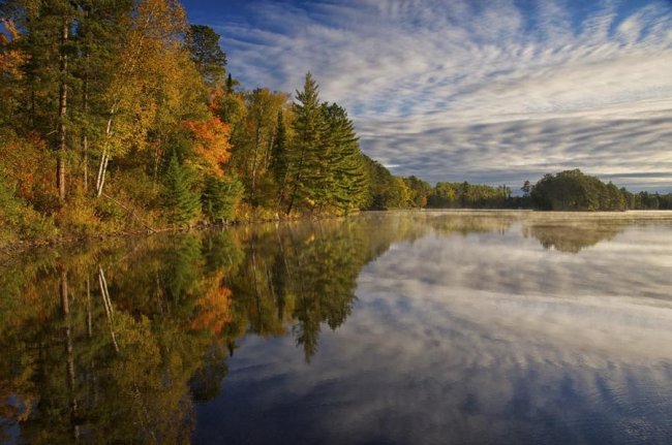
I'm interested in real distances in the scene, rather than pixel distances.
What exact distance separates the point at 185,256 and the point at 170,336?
10.5m

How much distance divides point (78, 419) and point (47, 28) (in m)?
24.8

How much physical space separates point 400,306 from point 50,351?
6.44 metres

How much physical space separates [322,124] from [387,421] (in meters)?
49.6

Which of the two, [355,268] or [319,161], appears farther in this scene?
[319,161]

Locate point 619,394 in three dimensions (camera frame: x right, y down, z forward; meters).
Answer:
(3.27, 1.99, 5.04)

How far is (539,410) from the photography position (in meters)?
4.72

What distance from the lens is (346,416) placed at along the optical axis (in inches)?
183

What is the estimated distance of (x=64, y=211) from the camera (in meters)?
23.4

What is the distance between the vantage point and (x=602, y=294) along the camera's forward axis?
1019cm

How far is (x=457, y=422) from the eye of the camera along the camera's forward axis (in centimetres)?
448

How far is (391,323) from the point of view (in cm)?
820

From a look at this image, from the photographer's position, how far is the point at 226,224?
40.4 metres

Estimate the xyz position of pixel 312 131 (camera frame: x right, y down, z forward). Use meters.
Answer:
(-2.66, -10.41, 49.97)

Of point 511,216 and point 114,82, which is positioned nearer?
point 114,82

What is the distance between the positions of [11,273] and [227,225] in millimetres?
26686

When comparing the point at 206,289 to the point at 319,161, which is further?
the point at 319,161

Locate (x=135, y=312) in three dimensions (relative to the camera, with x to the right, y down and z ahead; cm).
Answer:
(-414, 186, 903)

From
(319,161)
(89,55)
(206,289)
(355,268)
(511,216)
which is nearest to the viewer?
(206,289)

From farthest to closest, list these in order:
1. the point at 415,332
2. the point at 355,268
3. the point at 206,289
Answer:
the point at 355,268, the point at 206,289, the point at 415,332

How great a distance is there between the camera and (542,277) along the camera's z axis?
12656mm

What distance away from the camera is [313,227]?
38125mm

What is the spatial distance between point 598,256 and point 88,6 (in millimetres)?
28624
